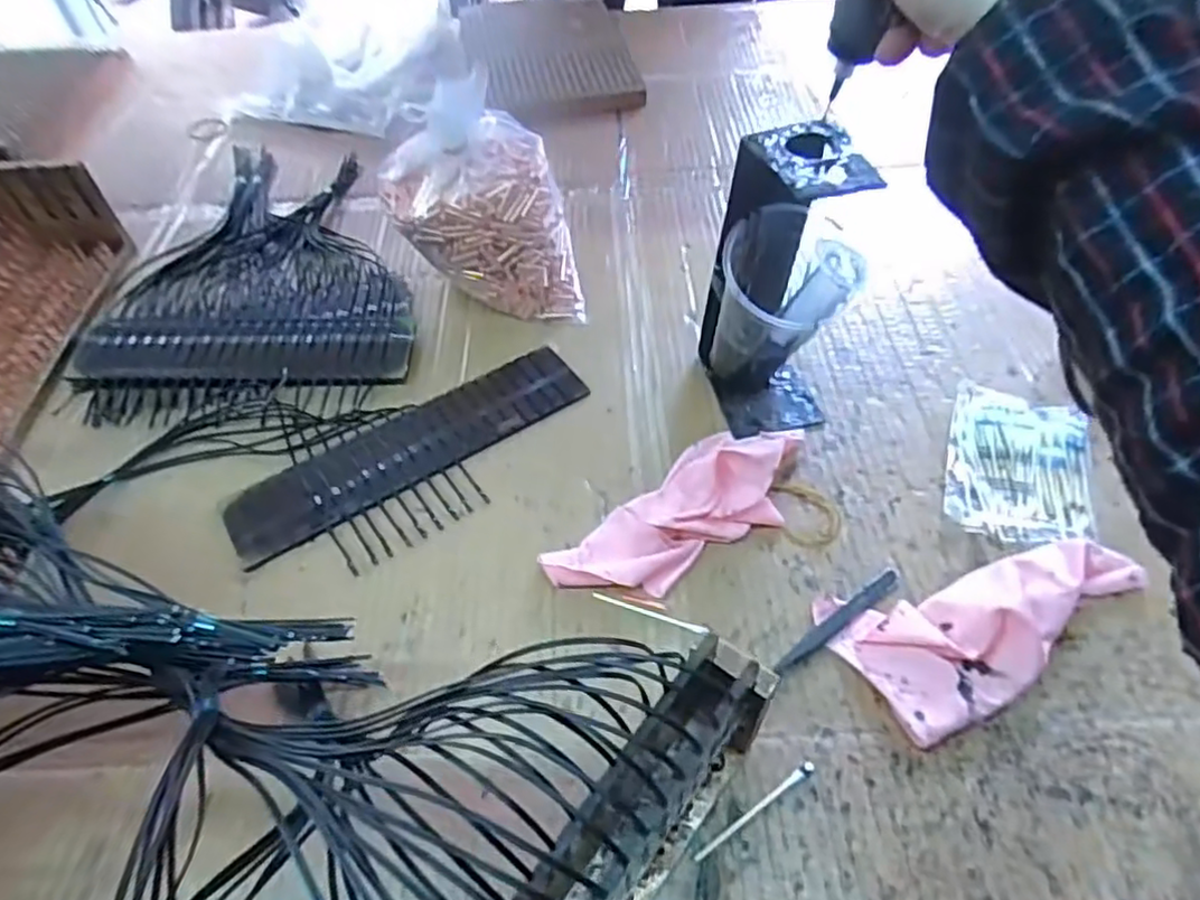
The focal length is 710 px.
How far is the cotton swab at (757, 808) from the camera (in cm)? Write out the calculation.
Opposite edges: (697, 862), (813, 763)
Real size ≈ 7.7 cm
Size in pixels = √((813 − 697)² + (862 − 763)²) = 153 px
Depth = focal length × real size / size in pixels = 710 × 7.7 / 153 = 35.7 cm
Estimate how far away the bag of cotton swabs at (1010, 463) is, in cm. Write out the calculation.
Opposite edges: (1019, 397), (1019, 546)
Real size ≈ 10.0 cm
Size in pixels = 546 − 397 = 149 px
Depth = focal length × real size / size in pixels = 710 × 10.0 / 149 = 47.7 cm
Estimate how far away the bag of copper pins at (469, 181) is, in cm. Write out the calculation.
Opposite edges: (415, 133), (584, 322)
Real size ≈ 19.7 cm
Size in pixels = √((584 − 415)² + (322 − 133)²) = 254 px
Depth = focal length × real size / size in pixels = 710 × 19.7 / 254 = 55.1 cm
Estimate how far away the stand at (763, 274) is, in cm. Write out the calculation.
Opposite edges: (823, 116), (755, 434)
Real size ≈ 21.3 cm
Size in pixels = √((823 − 755)² + (434 − 116)²) = 325 px
Depth = focal length × real size / size in pixels = 710 × 21.3 / 325 = 46.5 cm
